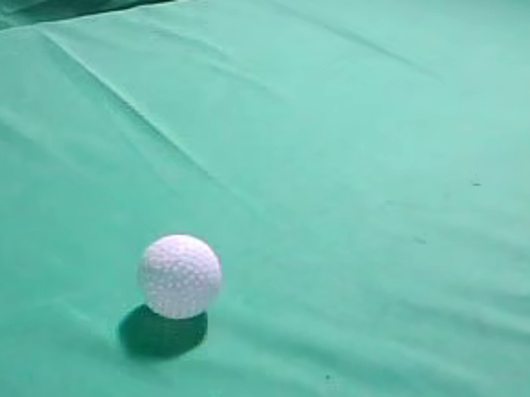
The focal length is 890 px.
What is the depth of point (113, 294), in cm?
45.0
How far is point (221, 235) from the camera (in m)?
0.495
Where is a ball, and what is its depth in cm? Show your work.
Pixel: (179, 274)
Opposite edges: (180, 235), (180, 319)
Size in the image = 319 - 235 = 84 px
Real size ~ 3.9 cm
Distance = focal length * real size / size in the image = 890 * 3.9 / 84 = 41.3 cm
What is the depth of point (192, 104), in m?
0.630
